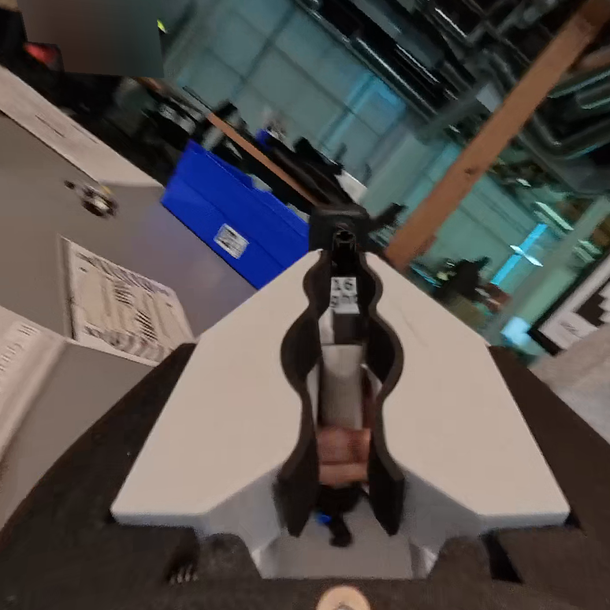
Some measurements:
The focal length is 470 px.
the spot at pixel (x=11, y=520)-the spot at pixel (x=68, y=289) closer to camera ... The spot at pixel (x=11, y=520).
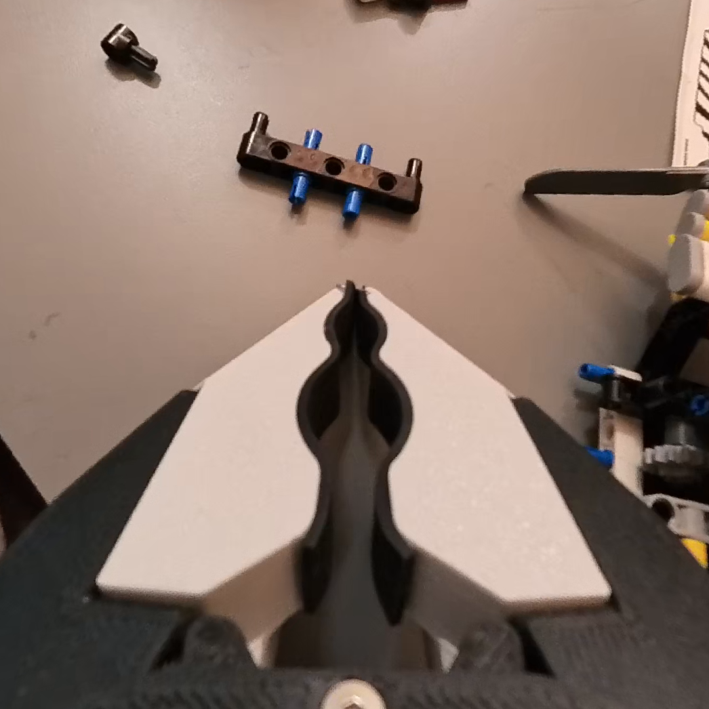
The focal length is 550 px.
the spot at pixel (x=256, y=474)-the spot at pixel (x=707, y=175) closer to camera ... The spot at pixel (x=256, y=474).
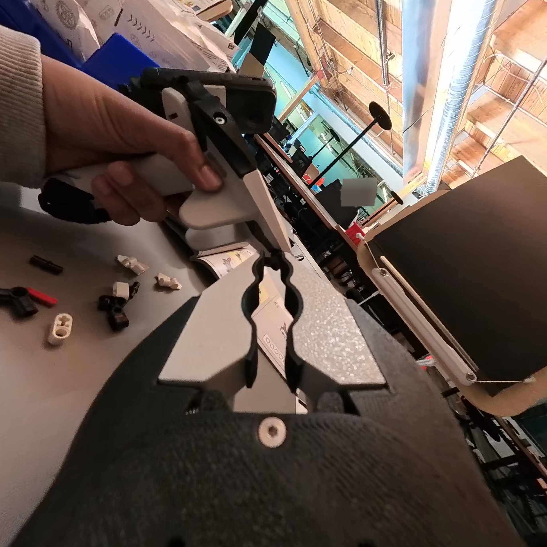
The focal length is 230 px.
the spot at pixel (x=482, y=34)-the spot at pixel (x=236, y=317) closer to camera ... The spot at pixel (x=236, y=317).
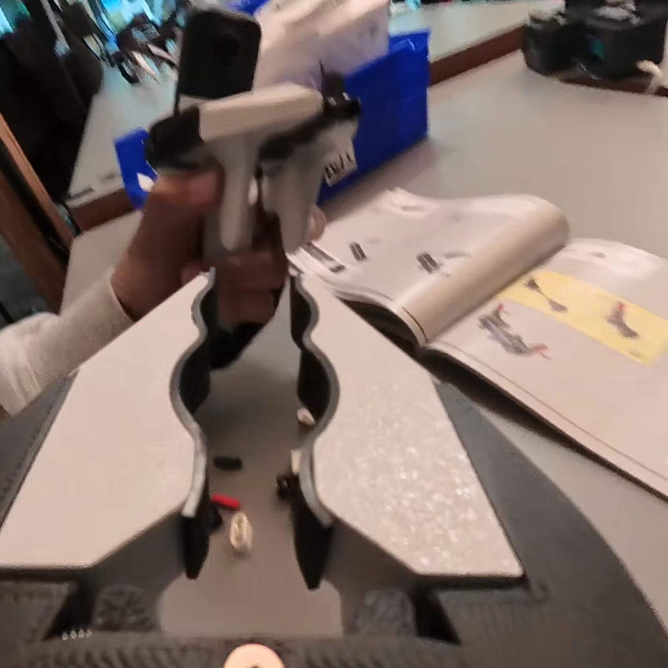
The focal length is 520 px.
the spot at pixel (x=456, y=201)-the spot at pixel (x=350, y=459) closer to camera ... The spot at pixel (x=350, y=459).
